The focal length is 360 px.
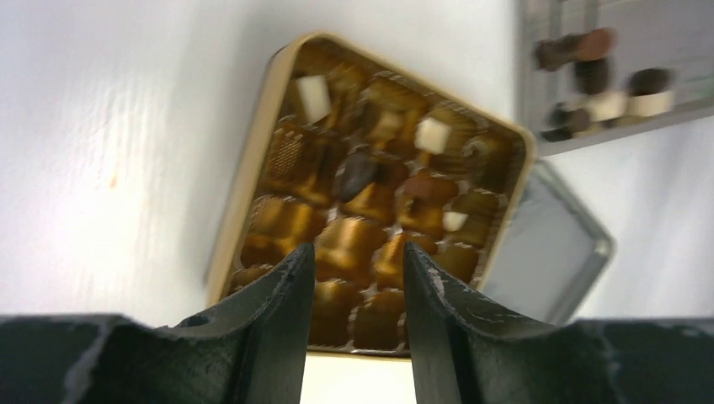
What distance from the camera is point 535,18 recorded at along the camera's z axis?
0.288 m

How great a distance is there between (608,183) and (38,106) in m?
0.473

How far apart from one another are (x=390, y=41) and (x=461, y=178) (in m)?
0.107

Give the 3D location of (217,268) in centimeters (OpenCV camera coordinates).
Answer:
(-8.8, 4.0, 21.9)

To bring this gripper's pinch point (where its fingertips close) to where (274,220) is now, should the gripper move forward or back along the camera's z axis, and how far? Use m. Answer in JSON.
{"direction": "forward", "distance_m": 0.083}

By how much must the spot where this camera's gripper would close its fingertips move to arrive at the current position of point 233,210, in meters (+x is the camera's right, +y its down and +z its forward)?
(-0.075, -0.014, 0.066)

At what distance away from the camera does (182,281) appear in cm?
23.6

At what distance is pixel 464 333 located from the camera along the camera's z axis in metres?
0.061

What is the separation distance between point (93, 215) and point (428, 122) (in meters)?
0.210

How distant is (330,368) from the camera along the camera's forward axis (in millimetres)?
303

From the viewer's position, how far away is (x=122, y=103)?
20.0 cm

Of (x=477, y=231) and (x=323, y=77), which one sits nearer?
(x=323, y=77)

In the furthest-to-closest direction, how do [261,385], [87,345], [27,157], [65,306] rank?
[65,306]
[27,157]
[261,385]
[87,345]

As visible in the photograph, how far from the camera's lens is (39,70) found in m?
0.183

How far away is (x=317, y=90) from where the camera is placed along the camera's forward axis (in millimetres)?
209

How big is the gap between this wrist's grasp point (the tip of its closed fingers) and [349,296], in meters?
0.113

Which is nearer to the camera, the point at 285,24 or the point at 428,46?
the point at 285,24

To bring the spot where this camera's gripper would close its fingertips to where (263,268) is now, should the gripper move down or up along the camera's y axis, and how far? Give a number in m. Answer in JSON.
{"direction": "down", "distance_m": 0.022}

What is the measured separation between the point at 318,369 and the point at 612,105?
353 mm

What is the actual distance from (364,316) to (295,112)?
0.145m

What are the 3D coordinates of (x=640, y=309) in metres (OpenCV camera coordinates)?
(0.367, 0.140, 0.475)

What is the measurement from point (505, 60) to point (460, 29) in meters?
0.051

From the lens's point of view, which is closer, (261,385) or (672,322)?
(672,322)

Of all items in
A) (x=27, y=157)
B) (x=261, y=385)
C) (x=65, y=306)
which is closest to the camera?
(x=261, y=385)

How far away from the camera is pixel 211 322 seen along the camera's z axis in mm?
71

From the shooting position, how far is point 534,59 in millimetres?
293

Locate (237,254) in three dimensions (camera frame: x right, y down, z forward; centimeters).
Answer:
(-7.0, 2.8, 20.1)
